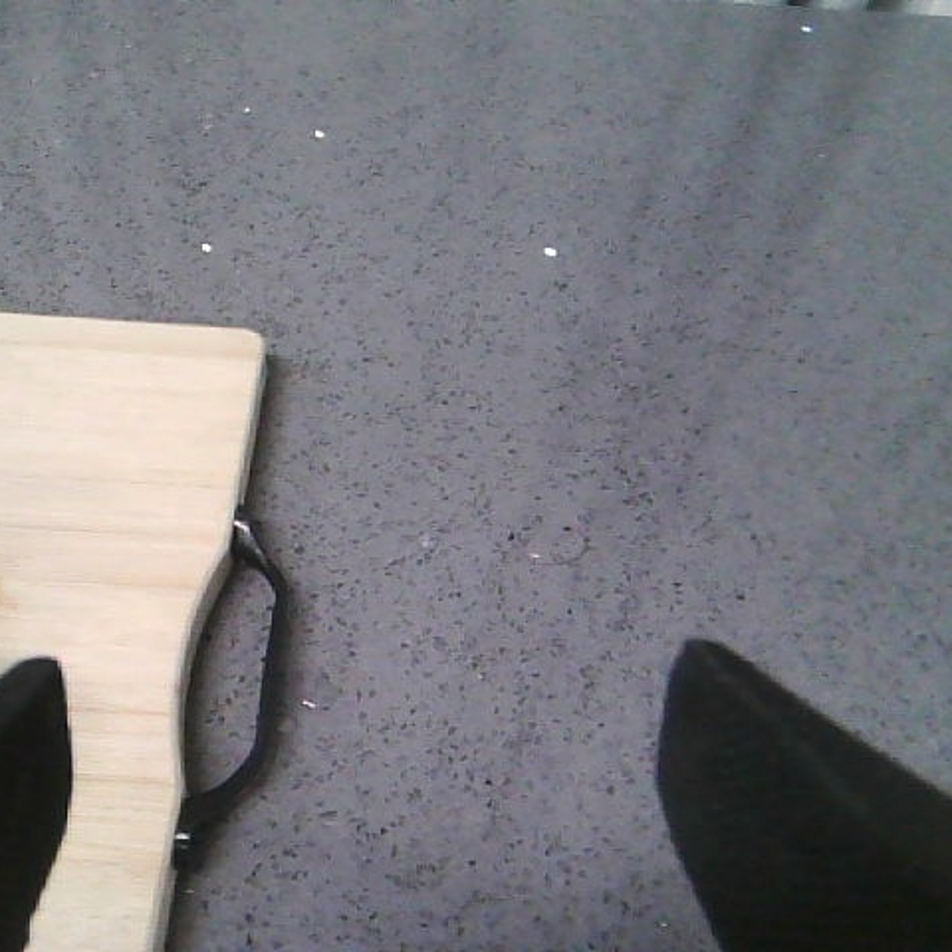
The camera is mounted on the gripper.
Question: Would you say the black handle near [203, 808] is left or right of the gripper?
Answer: Left, no doubt.

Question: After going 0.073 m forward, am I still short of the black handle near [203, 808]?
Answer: Yep.

